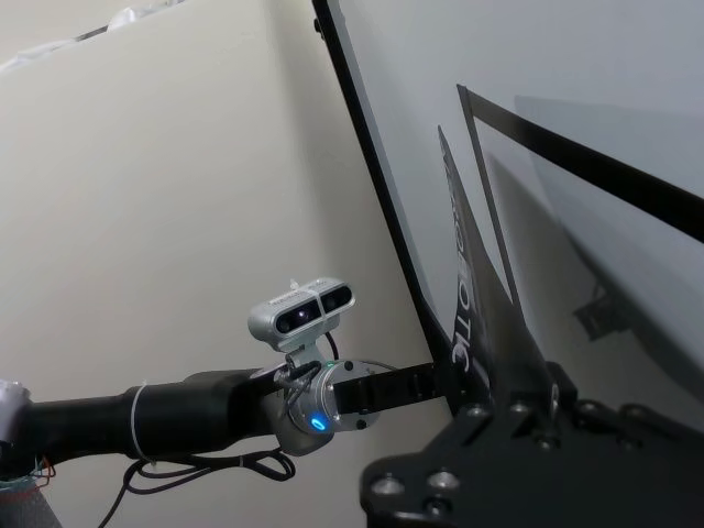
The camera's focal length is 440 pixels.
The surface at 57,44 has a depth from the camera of 741 millimeters.
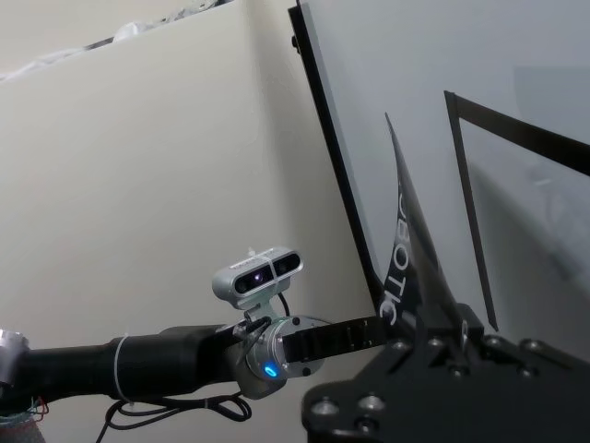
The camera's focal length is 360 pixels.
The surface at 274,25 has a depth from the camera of 700 millimeters.
